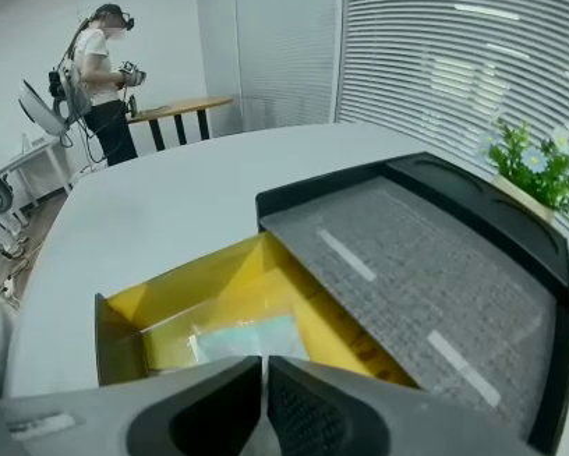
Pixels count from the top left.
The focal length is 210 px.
Checking: how far is the spot at pixel (402, 264) from the spot at pixel (230, 304), in cm? Say it as you would aloud.
=> thirteen centimetres
Checking: how far is the spot at pixel (106, 303) from the spot at pixel (442, 274), in cm? Say it as you would aloud.
=> twenty-one centimetres
Checking: how far is the spot at pixel (363, 144) from the spot at pixel (163, 292), in cm? Say it as you would aloud.
=> fifty-eight centimetres
Distance of the spot at pixel (230, 304) from the lens, in cm? Say it as you would aloud.
=> sixteen centimetres
Find out if the spot at pixel (163, 292) is farther than 5.3 centimetres from the camera
=> yes
Find the distance between the spot at pixel (349, 102) and the camera. Measure in cm. Say it as you would aloud.
=> ninety centimetres
